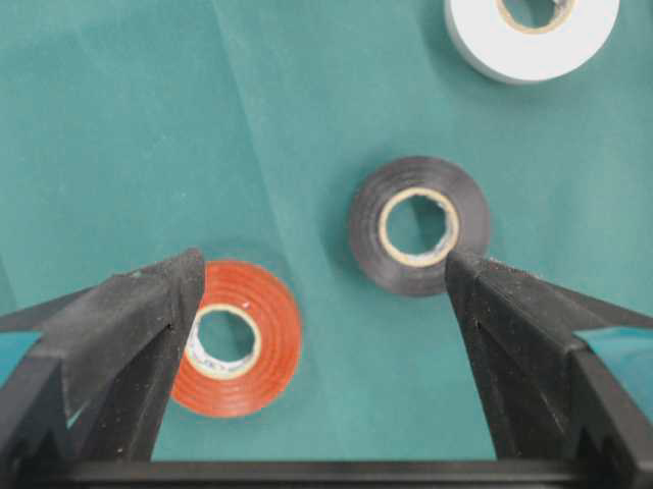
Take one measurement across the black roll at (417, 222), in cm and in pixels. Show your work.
True size ≈ 6.7 cm
Edge pixels: (365, 273), (468, 174)
Size in the image = √((468 − 365)² + (273 − 174)²) = 143 px
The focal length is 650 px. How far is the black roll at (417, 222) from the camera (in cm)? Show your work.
Distance = focal length × true size / size in the image = 650 × 6.7 / 143 = 30.5 cm
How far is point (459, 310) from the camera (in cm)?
15.4
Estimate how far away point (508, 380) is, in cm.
13.3
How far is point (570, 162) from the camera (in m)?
0.320
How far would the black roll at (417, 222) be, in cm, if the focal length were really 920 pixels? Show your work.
Distance = focal length × true size / size in the image = 920 × 6.7 / 143 = 43.1 cm
